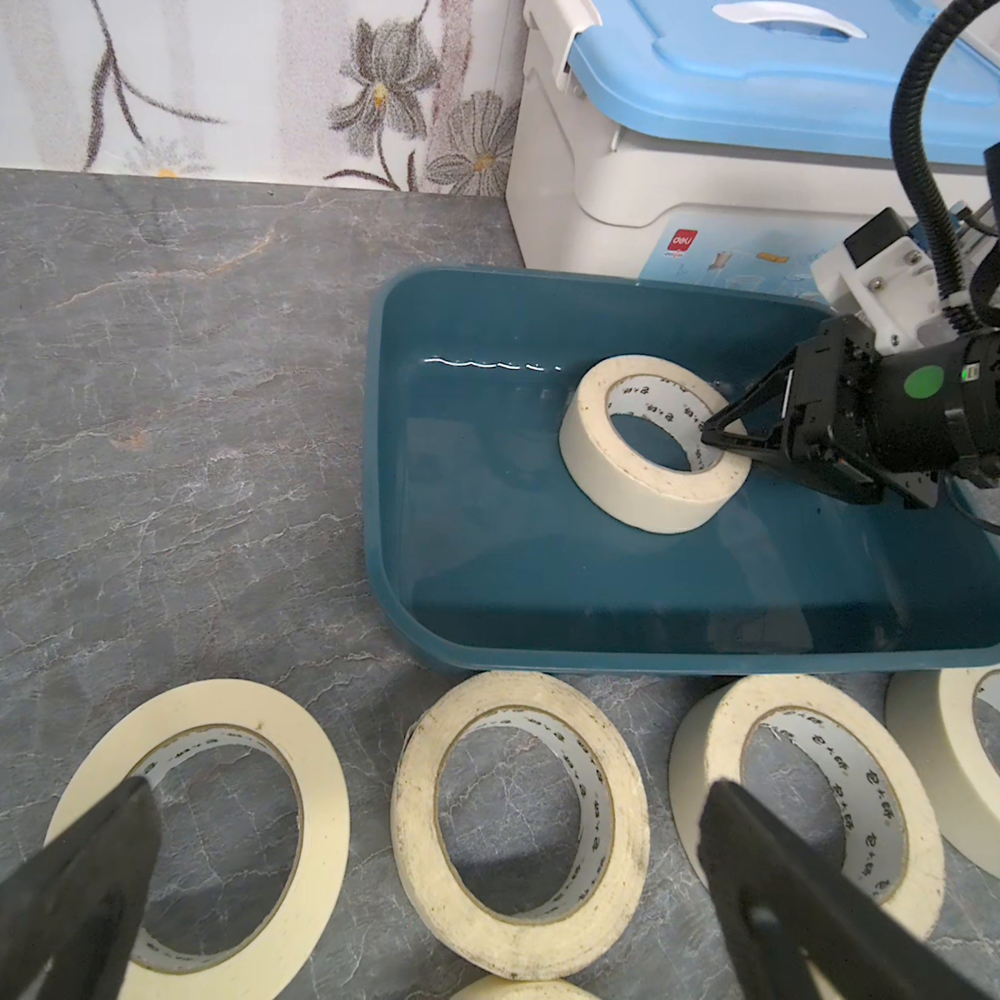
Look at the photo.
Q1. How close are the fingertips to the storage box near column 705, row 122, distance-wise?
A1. Roughly 338 mm

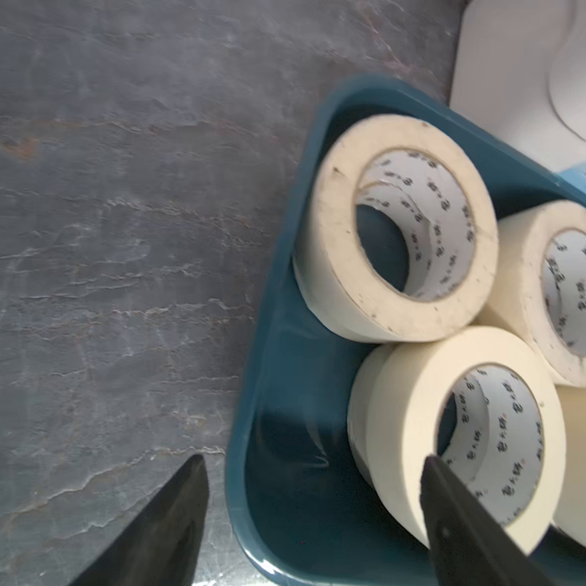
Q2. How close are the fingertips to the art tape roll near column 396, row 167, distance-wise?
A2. Roughly 167 mm

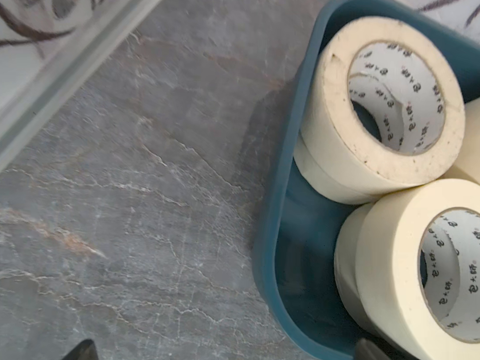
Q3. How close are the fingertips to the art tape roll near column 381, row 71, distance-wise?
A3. Roughly 236 mm

